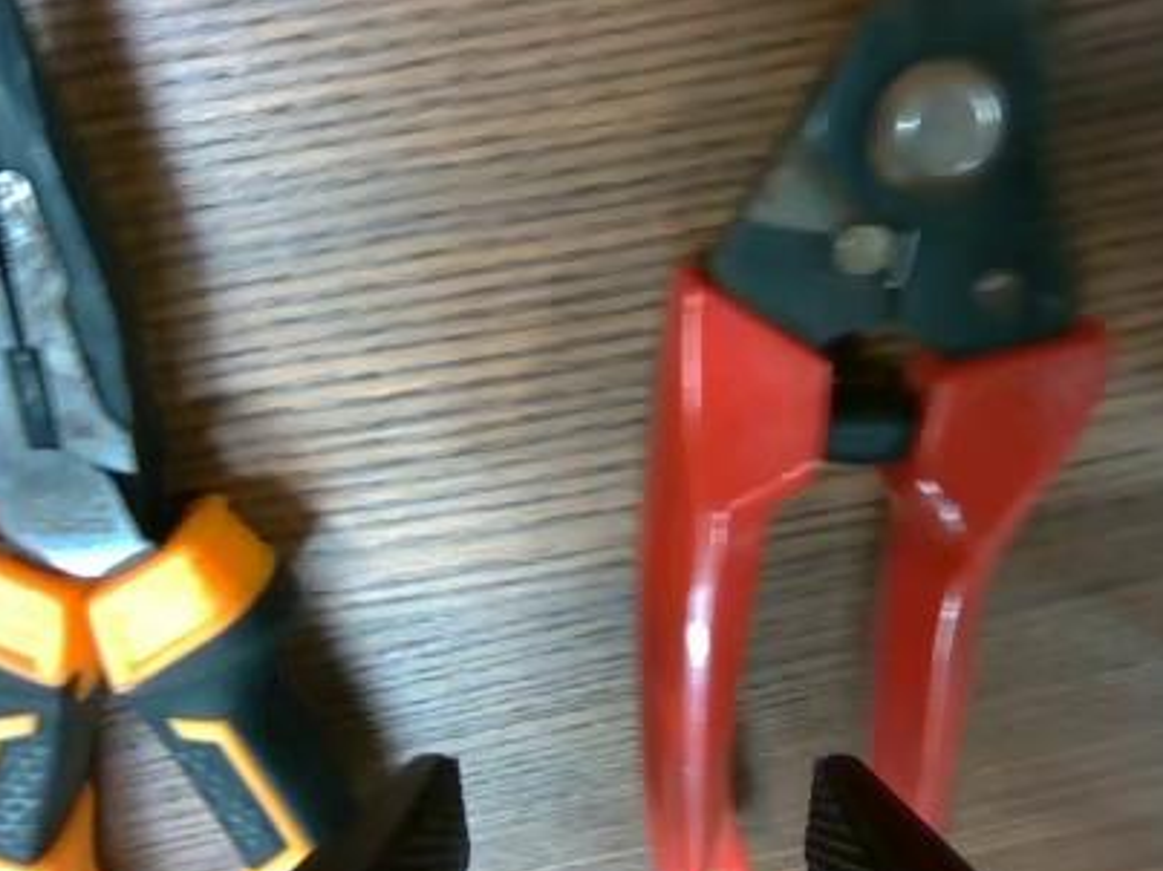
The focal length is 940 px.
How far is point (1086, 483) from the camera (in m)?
0.129
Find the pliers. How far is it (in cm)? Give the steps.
Location: (884, 344)
Opposite edges: (657, 406), (1064, 457)
Size in the image = √((1064 - 657)² + (457 - 406)²) = 410 px
True size ≈ 4.8 cm
Distance = focal length · true size / size in the image = 940 · 4.8 / 410 = 11.0 cm
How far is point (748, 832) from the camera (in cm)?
15.7
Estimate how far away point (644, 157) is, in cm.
10.6
